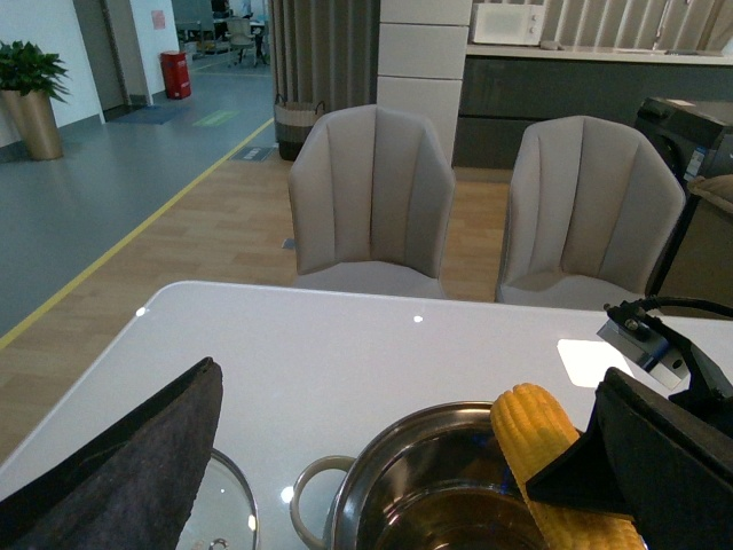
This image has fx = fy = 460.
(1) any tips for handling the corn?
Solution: Grip it firmly enough that it doesn't slip, but not so hard that it gets crushed.
(2) If you stretched a string from the pot near (435, 481) straight to the spot at (159, 352), how long would it be? Tell me briefly.
Solution: Looks like 46.2 centimetres.
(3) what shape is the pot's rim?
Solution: The rim is round.
(4) between the spot at (323, 240) and the spot at (477, 523) which is further from camera
Answer in a sentence.
Solution: The spot at (323, 240) sits farther back.
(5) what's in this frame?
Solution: A robot with two dark arms works at a white table, one gripper holding a yellow corn cob over a shiny metal pot, with chairs and an office area behind.
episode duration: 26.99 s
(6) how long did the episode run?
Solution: 26.99 s
